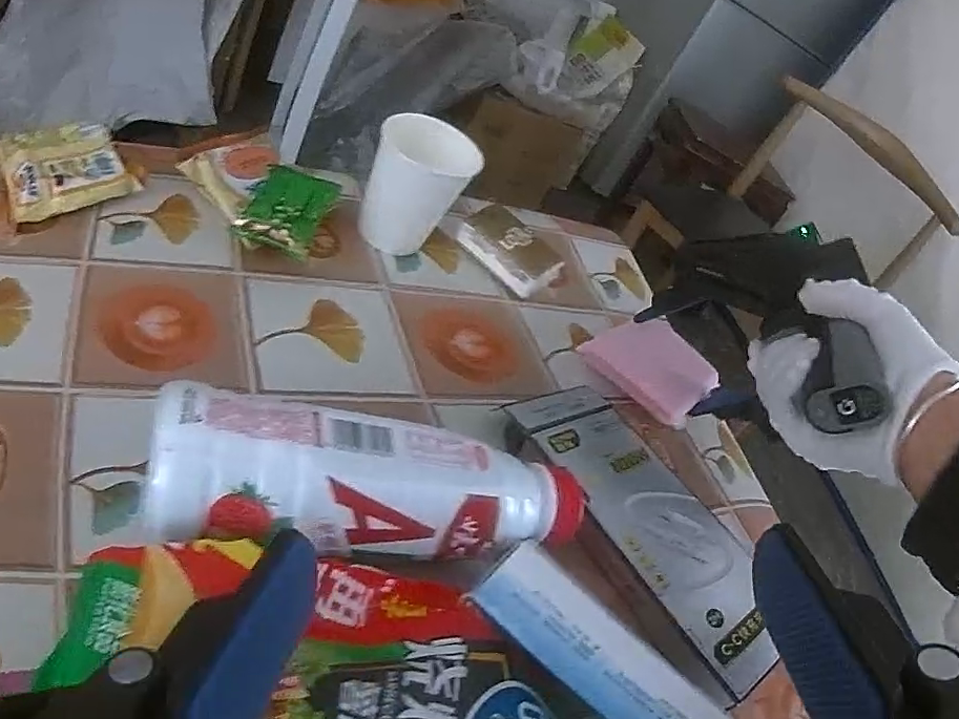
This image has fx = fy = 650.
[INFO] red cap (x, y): (565, 504)
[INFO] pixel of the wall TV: No wall TV in view.
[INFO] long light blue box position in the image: (619, 678)
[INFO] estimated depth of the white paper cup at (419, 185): 40.6 centimeters.
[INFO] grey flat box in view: Yes.
